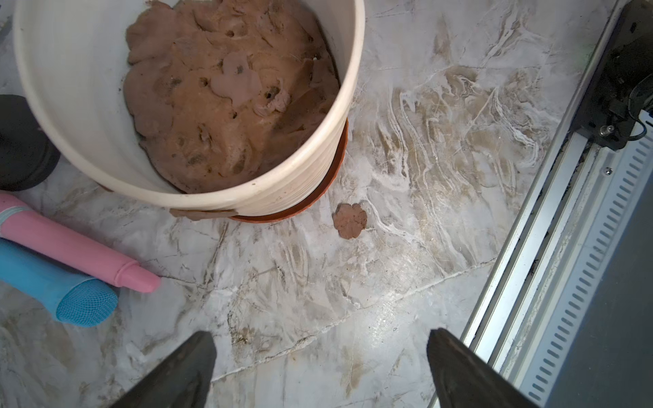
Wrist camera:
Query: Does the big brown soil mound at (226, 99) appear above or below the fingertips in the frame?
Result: In the frame, the big brown soil mound at (226, 99) is above the fingertips.
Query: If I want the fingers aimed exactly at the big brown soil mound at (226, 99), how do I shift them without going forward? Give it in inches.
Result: Go 3.1 inches to the left and 3.2 inches up.
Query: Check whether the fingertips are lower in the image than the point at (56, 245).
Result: Yes.
